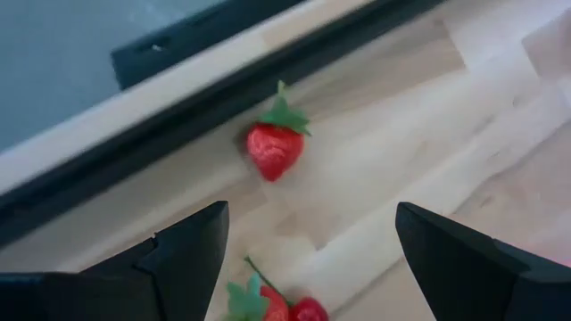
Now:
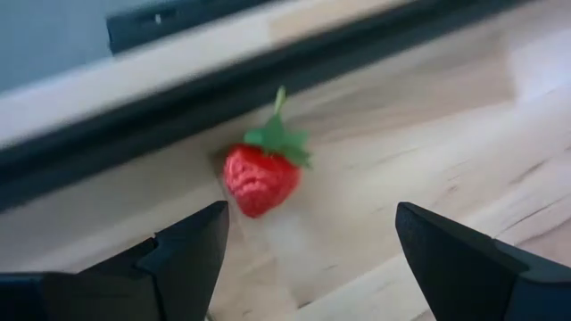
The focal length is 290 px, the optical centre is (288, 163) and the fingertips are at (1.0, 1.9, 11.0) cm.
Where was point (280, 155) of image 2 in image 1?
[287, 127]
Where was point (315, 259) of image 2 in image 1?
[325, 209]
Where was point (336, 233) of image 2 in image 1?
[339, 187]
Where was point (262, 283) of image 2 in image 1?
[285, 233]
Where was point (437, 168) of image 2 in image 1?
[410, 128]
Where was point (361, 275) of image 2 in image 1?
[364, 219]
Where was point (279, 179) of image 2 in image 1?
[289, 146]
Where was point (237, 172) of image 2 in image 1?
[258, 142]
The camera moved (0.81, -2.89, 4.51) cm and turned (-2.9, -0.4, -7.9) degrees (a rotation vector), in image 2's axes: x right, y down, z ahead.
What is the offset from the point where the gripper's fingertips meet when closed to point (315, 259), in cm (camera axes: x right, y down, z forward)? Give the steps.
Match in image 1: (325, 209)
Lens distortion: small
With the camera's turn undone = (325, 209) rotated by (2.9, 0.4, 7.9) degrees = (321, 199)
Shift in y = 199 − 259 = -60 px
Pixels from centre = 199 − 163 = 36 px
Depth = (focal length × move down − pixels from centre × move ahead) ÷ shift = (290 × (-2.89) − 36 × 4.51) ÷ (-60) = (-838.1 − 162.36) ÷ (-60) = -1000.46 ÷ (-60) = 16.7 cm
Right of the camera = (x − centre x) × depth ÷ focal length = (315 − 288) × 16.7 ÷ 290 = 1.6 cm
Down from the camera = (y − centre y) × depth ÷ focal length = (259 − 163) × 16.7 ÷ 290 = 5.5 cm
From the fingertips = (right, down, depth) − fingertips = (1.6, 5.5, 16.7) − (1.0, 1.9, 11.0) = (0.6, 3.6, 5.7) cm
Between the fingers? no
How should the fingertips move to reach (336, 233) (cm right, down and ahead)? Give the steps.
Match in image 1: (339, 187)
Lens distortion: small
With the camera's turn undone = (339, 187) rotated by (2.9, 0.4, 7.9) degrees = (338, 179)
Shift in y = 179 − 233 = -54 px
Pixels from centre = 179 − 163 = 16 px
Depth = (focal length × move down − pixels from centre × move ahead) ÷ shift = (290 × (-2.89) − 16 × 4.51) ÷ (-54) = (-838.1 − 72.16) ÷ (-54) = -910.26 ÷ (-54) = 16.9 cm
Right of the camera = (x − centre x) × depth ÷ focal length = (336 − 288) × 16.9 ÷ 290 = 2.8 cm
Down from the camera = (y − centre y) × depth ÷ focal length = (233 − 163) × 16.9 ÷ 290 = 4.1 cm
From the fingertips = (right, down, depth) − fingertips = (2.8, 4.1, 16.9) − (1.0, 1.9, 11.0) = (1.8, 2.2, 5.9) cm
Between the fingers? no
